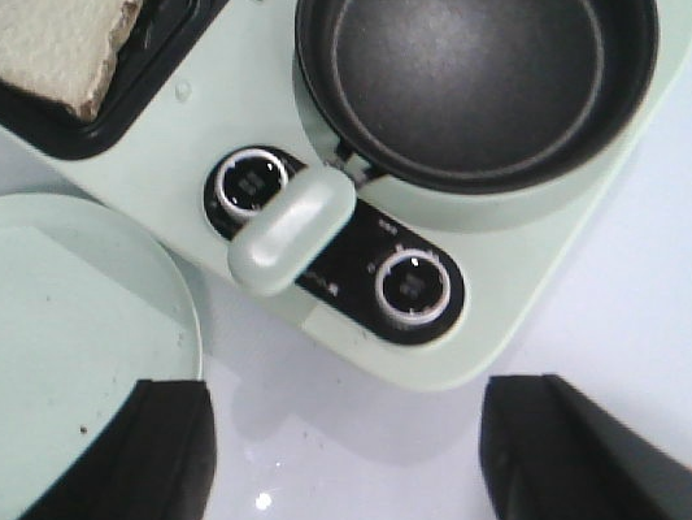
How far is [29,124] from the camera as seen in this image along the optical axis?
12.12 inches

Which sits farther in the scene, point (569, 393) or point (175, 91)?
point (175, 91)

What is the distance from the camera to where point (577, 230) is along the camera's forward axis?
0.990ft

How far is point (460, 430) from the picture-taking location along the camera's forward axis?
13.42 inches

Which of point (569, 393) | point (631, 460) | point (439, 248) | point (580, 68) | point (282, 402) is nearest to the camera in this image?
point (631, 460)

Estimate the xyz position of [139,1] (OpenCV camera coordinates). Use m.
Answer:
(-0.100, -0.125, 0.309)

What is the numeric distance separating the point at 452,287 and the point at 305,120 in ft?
0.348

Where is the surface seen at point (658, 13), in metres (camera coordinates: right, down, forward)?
(0.153, -0.121, 0.318)

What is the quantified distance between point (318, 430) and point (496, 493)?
24.2cm

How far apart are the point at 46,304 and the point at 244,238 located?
15.4 centimetres

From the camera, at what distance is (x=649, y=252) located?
0.360 meters

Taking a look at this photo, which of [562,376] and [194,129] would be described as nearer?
[194,129]

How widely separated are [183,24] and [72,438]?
21.9cm

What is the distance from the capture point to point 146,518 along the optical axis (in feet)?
0.251

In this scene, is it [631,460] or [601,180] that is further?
[601,180]

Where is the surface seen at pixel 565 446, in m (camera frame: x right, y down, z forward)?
(0.032, 0.027, 0.094)

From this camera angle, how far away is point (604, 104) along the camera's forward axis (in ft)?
0.996

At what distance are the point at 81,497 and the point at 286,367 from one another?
0.267 m

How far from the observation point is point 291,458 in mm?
336

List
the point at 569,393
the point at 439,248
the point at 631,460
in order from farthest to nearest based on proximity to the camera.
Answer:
the point at 439,248
the point at 569,393
the point at 631,460

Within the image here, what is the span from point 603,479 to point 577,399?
0.018 meters

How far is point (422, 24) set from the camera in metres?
0.319

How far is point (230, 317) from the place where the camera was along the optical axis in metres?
0.348
